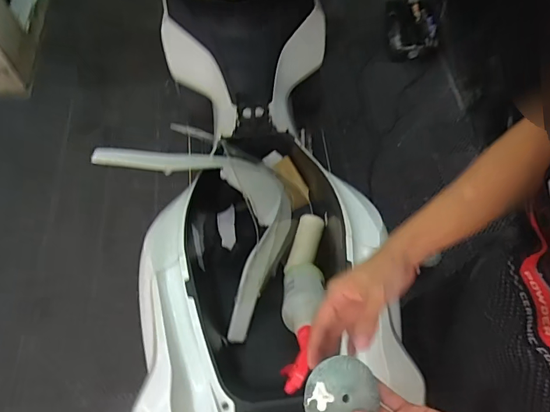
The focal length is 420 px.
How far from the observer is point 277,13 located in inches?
45.98

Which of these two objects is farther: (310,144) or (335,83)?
(335,83)

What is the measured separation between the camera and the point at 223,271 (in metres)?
1.01

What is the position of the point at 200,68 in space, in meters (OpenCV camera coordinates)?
(-0.217, -0.403, 1.255)

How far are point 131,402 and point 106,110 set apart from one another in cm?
124.7

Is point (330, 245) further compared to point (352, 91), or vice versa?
point (352, 91)

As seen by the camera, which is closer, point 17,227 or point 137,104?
point 17,227

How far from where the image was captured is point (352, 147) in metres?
1.86

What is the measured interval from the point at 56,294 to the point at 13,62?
1.09m

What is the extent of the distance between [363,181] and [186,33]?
3.024ft

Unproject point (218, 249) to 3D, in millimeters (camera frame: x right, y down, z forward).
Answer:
(-141, 111, 1077)

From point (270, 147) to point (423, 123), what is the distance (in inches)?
42.79

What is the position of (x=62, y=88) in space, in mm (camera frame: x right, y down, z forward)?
(-930, -518, 1908)

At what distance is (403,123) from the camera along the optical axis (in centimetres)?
192.2

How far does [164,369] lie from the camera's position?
2.090 ft

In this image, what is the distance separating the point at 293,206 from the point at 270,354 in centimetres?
39.9

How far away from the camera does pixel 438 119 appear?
1.93m

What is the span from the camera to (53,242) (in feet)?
5.28

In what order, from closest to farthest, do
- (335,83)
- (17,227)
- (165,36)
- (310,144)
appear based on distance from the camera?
1. (165,36)
2. (310,144)
3. (17,227)
4. (335,83)

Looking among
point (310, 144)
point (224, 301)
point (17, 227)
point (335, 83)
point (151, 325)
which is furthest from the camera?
point (335, 83)

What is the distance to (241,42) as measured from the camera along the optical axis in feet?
4.02

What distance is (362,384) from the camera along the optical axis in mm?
428

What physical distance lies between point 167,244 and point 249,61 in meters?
0.71
